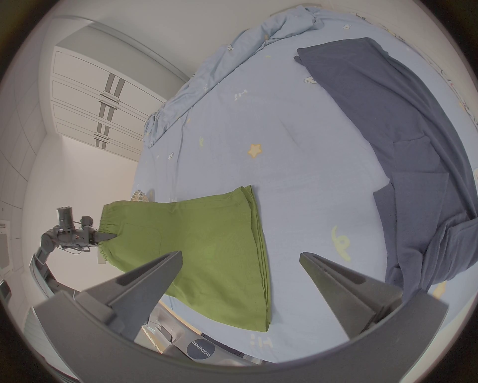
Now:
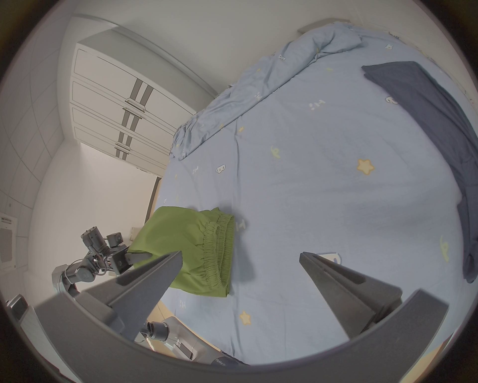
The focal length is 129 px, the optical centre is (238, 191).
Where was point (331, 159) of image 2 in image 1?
[231, 146]
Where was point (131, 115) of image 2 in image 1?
[107, 107]
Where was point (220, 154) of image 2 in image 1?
[172, 143]
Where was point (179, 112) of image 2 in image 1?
[151, 101]
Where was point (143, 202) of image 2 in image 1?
[126, 189]
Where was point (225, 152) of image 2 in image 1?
[175, 142]
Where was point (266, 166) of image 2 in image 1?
[194, 154]
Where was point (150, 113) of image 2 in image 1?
[125, 103]
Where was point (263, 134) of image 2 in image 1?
[199, 125]
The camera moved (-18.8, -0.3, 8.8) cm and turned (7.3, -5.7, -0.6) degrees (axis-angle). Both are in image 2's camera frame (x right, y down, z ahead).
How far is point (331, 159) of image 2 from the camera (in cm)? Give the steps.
In image 1: (231, 146)
Lens distortion: too large to triangulate
Depth ≈ 24.4 cm
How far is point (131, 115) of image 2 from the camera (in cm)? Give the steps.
In image 1: (107, 107)
Lens distortion: too large to triangulate
Depth ≈ 100.9 cm
